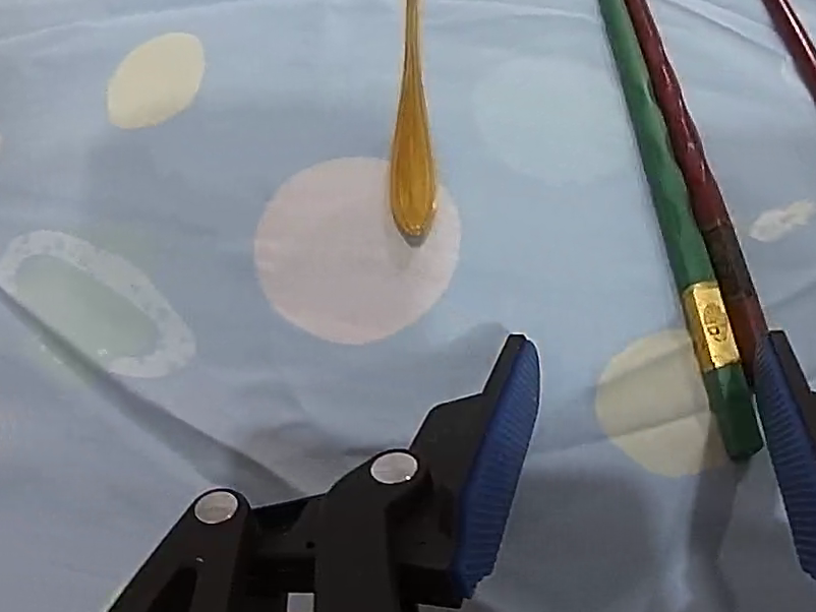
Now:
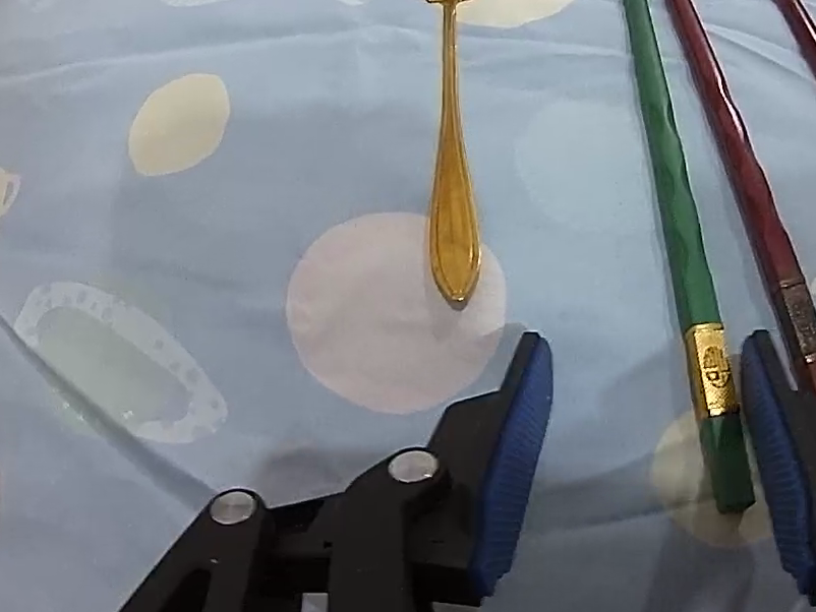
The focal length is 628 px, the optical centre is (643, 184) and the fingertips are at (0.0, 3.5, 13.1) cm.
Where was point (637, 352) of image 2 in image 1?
[589, 288]
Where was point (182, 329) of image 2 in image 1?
[155, 272]
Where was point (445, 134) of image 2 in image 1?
[406, 87]
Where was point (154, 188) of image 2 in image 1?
[131, 141]
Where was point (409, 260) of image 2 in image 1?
[370, 202]
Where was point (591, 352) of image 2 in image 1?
[544, 287]
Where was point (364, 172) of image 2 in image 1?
[330, 123]
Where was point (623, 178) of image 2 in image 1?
[575, 128]
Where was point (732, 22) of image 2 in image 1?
out of view
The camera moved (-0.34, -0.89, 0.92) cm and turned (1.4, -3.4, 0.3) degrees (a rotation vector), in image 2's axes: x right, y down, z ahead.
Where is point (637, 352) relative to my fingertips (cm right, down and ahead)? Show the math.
Match in image 1: (589, 288)
Lens distortion: small
Corrected for the turn = (589, 288) rotated by (-1.4, 3.4, -0.3) degrees = (627, 304)
Shift in y = 304 - 352 = -48 px
Pixels from centre = 304 - 184 = 120 px
Depth = (focal length * move down - pixels from centre * move ahead) / shift = (628 * (-0.89) - 120 * 0.92) / (-48) = (-558.92 - 110.4) / (-48) = -669.32 / (-48) = 13.9 cm
Right of the camera = (x - centre x) * depth / focal length = (637 - 643) * 13.9 / 628 = -0.1 cm
Down from the camera = (y - centre y) * depth / focal length = (352 - 184) * 13.9 / 628 = 3.7 cm
From the fingertips = (right, down, depth) - fingertips = (-0.1, 3.7, 13.9) - (0.0, 3.5, 13.1) = (-0.1, 0.2, 0.8) cm
Would closing now pinch that exact spot? maybe
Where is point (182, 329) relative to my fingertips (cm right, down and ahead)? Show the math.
Match in image 1: (155, 272)
Lens distortion: too large to triangulate
Estimated depth ~ 11.2 cm
Right of the camera ~ -10.6 cm
Down from the camera ~ 3.3 cm
From the fingertips = (right, down, depth) - fingertips = (-10.6, 3.3, 11.2) - (0.0, 3.5, 13.1) = (-10.6, -0.2, -1.9) cm
Would closing now pinch that exact spot? no
